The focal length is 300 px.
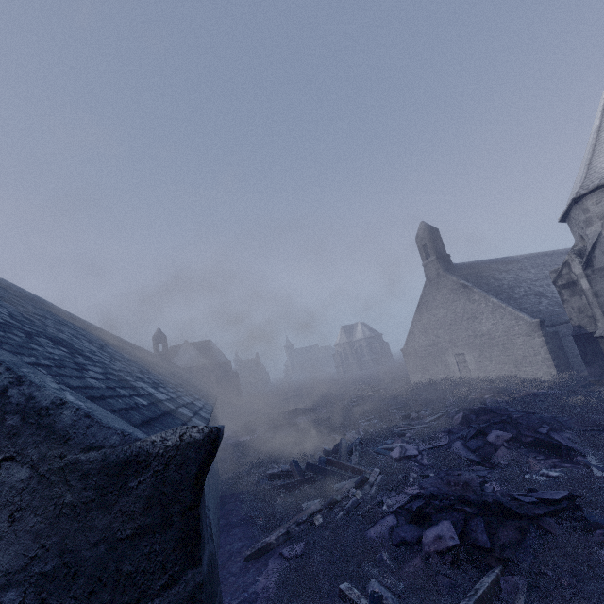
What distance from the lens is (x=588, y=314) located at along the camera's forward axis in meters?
13.4

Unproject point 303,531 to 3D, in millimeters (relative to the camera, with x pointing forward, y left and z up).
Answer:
(6016, -28, -4578)

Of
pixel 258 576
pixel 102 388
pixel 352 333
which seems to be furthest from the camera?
pixel 352 333

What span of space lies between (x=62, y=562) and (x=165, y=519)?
1.58 feet

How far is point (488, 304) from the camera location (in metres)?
19.8

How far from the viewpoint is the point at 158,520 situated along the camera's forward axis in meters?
1.59

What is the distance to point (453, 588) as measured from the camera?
399 centimetres

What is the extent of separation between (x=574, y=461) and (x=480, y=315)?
1507cm

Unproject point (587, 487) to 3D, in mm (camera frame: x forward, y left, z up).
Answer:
(5719, -5406, -3512)

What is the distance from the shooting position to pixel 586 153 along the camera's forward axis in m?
12.7

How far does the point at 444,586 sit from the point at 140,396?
16.6 ft

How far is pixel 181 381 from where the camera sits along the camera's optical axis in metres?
15.1

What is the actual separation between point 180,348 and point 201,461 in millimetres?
51755

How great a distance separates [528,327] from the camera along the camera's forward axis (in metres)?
17.3

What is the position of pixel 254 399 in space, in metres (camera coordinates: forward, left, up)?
(56.94, 8.99, -18.42)

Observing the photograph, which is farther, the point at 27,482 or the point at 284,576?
the point at 284,576

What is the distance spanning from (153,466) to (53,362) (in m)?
2.97

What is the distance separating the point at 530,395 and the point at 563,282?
18.9 ft

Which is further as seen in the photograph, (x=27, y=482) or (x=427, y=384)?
(x=427, y=384)

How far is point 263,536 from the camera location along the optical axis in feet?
21.5

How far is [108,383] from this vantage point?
4.39 meters

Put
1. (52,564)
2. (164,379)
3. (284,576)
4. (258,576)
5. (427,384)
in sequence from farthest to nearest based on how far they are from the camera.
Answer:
(427,384) > (164,379) > (258,576) > (284,576) > (52,564)
